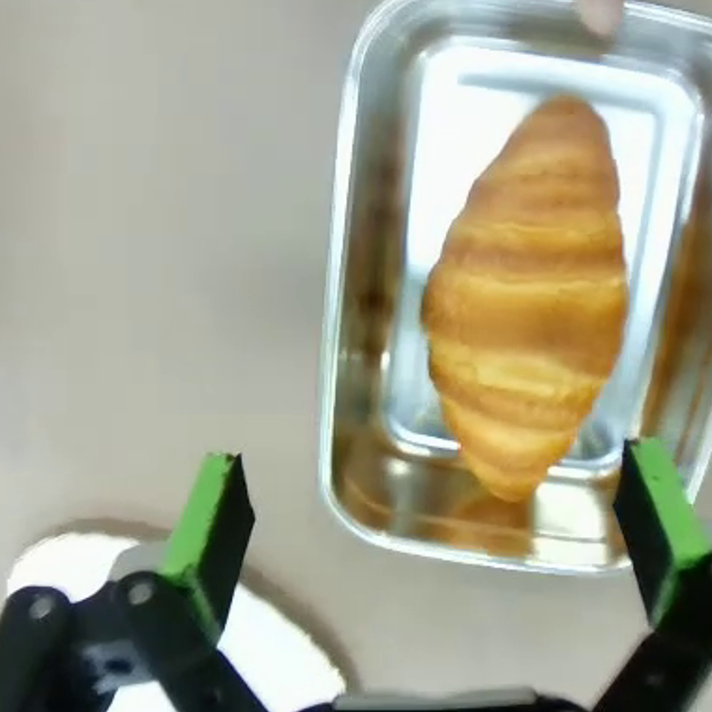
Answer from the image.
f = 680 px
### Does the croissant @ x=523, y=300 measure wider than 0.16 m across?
no

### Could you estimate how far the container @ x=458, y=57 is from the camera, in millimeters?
224

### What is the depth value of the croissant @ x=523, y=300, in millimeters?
204

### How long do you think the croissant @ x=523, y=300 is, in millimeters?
126

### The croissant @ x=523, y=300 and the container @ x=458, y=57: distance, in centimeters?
8.7

